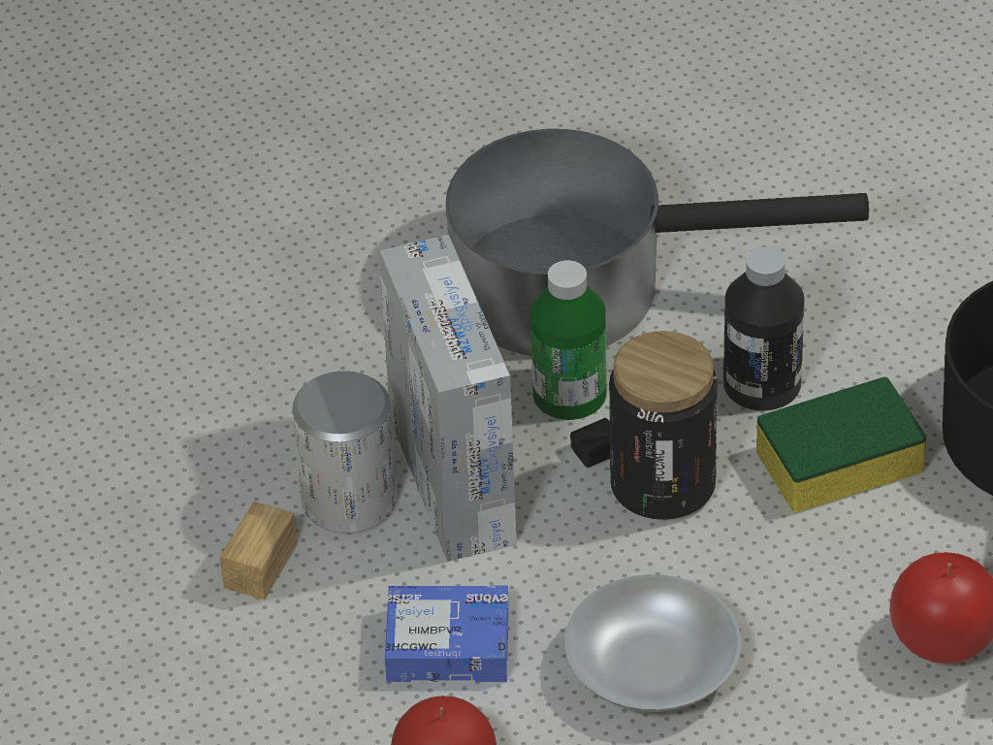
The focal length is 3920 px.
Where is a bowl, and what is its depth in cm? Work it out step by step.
Location: (653, 642)
Opposite edges: (564, 643), (740, 643)
Apparent span = 740 - 564 = 176 px
Real span: about 12.9 cm
Distance from the camera = focal length * real span / apparent span = 3920 * 12.9 / 176 = 287.3 cm
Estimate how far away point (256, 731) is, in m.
2.876
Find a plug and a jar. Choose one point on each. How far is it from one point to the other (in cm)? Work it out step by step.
Plug: pixel (592, 442), depth: about 303.9 cm
Jar: pixel (662, 425), depth: about 292.7 cm
Gap across the image: about 5.2 cm
Depth gap = 303.9 - 292.7 = 11.2 cm
Distance = sqrt(gap across the image^2 + depth gap^2) = sqrt(5.2^2 + 11.2^2) = 12.3 cm
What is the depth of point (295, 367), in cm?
313.7
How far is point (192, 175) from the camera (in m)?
3.298
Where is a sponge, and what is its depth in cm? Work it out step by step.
Location: (840, 444)
Opposite edges: (766, 467), (915, 420)
Apparent span = sqrt((915 - 766)^2 + (467 - 420)^2) = 156 px
Real span: about 12.0 cm
Distance from the camera = focal length * real span / apparent span = 3920 * 12.0 / 156 = 301.5 cm
